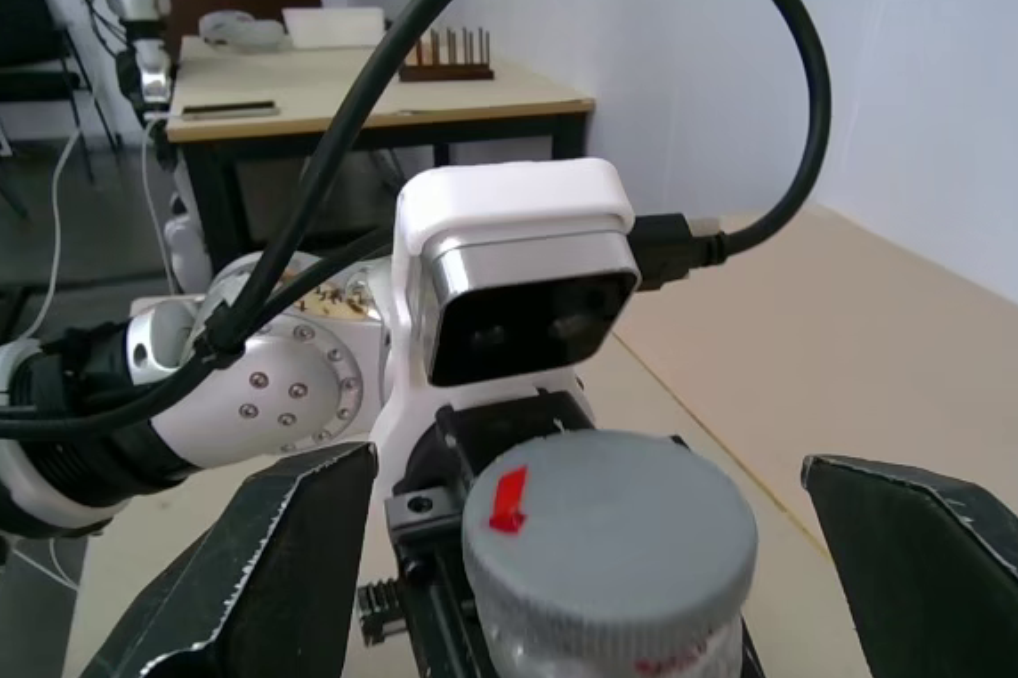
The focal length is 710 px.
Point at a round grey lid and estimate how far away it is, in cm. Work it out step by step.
Position in the image: (611, 541)
Edge pixels: (463, 544), (755, 544)
Size in pixels = 755 - 463 = 292 px
True size: about 4.5 cm
Depth = focal length * true size / size in pixels = 710 * 4.5 / 292 = 10.9 cm
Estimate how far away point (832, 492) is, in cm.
9.5
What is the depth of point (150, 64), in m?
1.23
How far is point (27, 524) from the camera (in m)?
0.24
